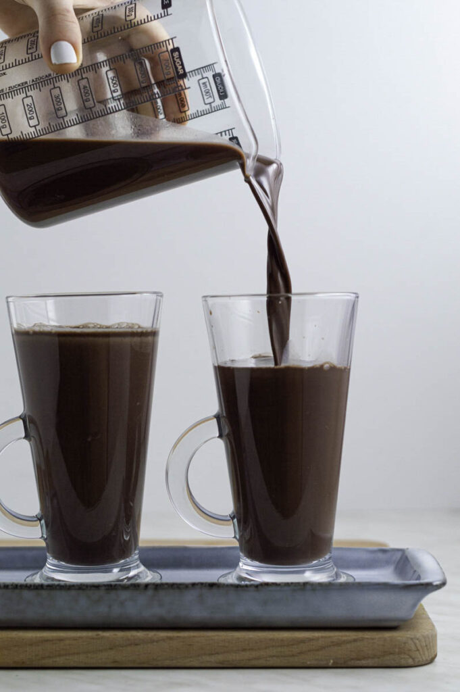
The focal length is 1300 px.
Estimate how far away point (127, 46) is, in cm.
66.5
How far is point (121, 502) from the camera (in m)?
0.684
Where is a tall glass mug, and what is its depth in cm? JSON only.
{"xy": [275, 434], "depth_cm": 66.4}
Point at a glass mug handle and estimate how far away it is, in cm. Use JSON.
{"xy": [182, 481], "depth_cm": 68.9}
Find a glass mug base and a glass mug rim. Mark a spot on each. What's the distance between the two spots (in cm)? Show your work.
Glass mug base: pixel (285, 572), depth ≈ 66.7 cm
Glass mug rim: pixel (280, 295), depth ≈ 65.8 cm
Offset across the image ≈ 14.2 cm
Depth offset = 66.7 - 65.8 = 0.9 cm
Total distance = √(offset across the image² + depth offset²) = √(14.2² + 0.9²) = 14.2 cm
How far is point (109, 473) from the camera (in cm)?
67.7
